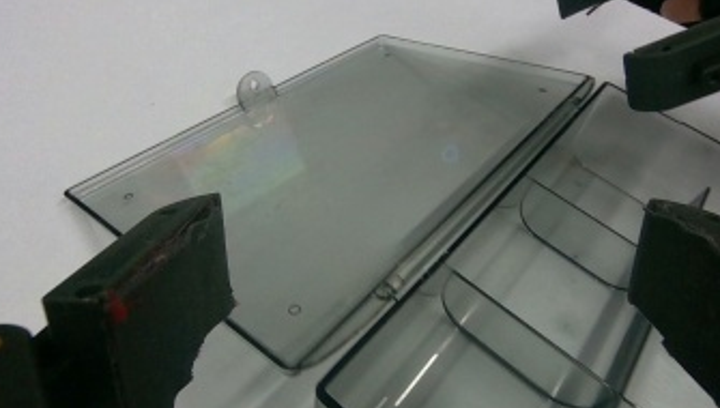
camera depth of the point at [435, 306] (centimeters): 16.0
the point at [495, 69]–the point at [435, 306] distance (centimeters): 17.4
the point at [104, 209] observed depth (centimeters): 17.9
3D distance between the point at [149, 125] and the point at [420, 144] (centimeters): 12.3
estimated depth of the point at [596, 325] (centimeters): 16.8
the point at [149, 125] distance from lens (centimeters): 21.0
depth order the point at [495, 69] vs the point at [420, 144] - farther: point at [495, 69]
